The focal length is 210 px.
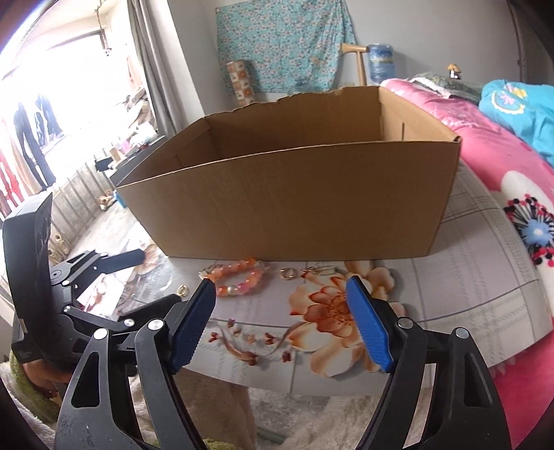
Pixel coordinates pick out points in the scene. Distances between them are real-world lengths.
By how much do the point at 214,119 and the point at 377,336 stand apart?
14.92 inches

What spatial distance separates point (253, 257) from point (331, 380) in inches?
5.25

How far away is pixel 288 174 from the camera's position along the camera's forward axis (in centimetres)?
13.6

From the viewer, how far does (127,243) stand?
11.27 inches

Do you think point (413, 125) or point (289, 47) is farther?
point (289, 47)

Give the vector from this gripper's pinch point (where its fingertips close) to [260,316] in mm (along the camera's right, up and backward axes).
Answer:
(-20, -38, -37)

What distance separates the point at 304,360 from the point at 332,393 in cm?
3.3

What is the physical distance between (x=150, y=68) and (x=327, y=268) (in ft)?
6.651

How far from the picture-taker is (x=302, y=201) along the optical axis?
151 millimetres

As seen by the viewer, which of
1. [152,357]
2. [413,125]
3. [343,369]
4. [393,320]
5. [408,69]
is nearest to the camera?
[152,357]

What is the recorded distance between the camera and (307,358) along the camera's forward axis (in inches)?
5.20

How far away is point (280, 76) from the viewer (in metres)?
1.677

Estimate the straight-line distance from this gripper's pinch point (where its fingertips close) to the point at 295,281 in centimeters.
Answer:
5.7

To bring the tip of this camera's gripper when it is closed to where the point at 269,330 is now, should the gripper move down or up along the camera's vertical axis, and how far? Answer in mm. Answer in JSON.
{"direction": "down", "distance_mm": 45}

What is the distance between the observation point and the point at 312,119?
0.977ft

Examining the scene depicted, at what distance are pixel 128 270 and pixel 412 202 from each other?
340 mm

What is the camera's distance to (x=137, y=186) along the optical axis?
0.526 feet

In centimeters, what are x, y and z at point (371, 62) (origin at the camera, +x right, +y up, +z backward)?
(74.7, 141.0, -129.0)

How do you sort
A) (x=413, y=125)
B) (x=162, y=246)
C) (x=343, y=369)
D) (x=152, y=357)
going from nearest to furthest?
(x=152, y=357) → (x=343, y=369) → (x=413, y=125) → (x=162, y=246)

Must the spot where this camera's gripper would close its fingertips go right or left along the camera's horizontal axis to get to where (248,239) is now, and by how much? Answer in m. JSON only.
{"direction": "left", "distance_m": 0.033}

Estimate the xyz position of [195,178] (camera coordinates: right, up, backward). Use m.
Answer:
(-0.066, 0.036, -0.146)

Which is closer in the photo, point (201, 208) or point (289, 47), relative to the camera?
point (201, 208)

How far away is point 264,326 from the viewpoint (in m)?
0.159

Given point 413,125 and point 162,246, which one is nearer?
point 413,125

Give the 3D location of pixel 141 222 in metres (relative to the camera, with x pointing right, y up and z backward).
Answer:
(-0.159, 0.006, -0.200)

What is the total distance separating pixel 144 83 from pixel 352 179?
202.2 cm

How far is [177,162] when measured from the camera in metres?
0.264
